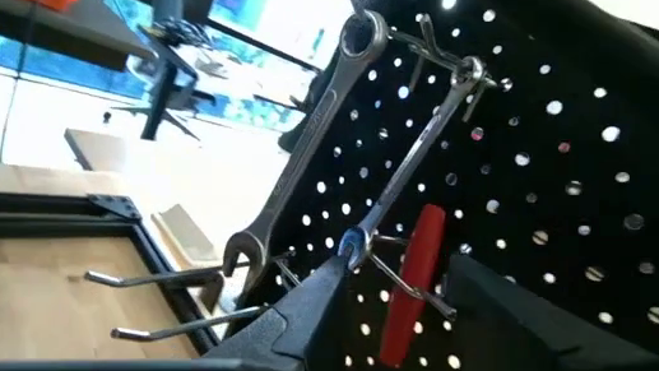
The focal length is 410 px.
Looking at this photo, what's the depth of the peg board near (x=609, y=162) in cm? Approx. 15.5 cm.
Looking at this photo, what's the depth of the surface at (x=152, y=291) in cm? Approx. 53.7 cm.
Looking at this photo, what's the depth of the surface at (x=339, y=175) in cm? Approx. 25.2 cm.
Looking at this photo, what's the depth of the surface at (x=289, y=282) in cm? Approx. 27.3 cm.
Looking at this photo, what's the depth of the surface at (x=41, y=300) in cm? Approx. 45.6 cm.
